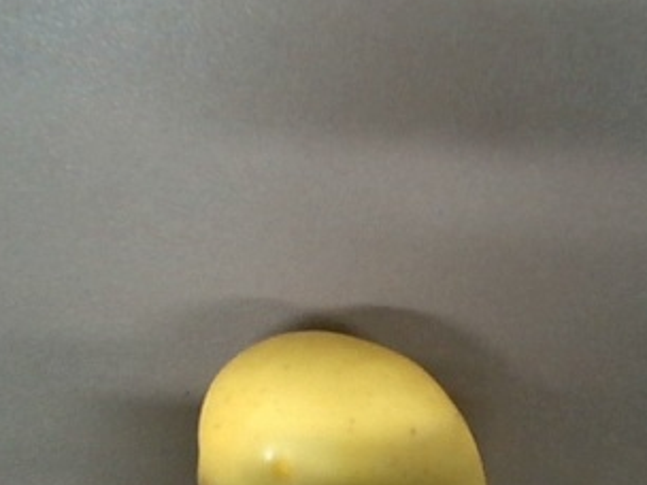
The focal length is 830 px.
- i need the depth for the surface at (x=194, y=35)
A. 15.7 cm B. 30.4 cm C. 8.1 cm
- A.
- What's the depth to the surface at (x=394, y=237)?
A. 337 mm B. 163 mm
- B.
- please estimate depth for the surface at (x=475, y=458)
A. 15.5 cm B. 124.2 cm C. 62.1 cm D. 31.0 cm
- A.
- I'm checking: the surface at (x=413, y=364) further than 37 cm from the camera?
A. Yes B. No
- B.
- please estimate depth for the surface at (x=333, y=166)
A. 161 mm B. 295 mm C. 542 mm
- A.
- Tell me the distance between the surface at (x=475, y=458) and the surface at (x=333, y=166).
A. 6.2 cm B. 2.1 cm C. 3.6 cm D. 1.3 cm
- A.
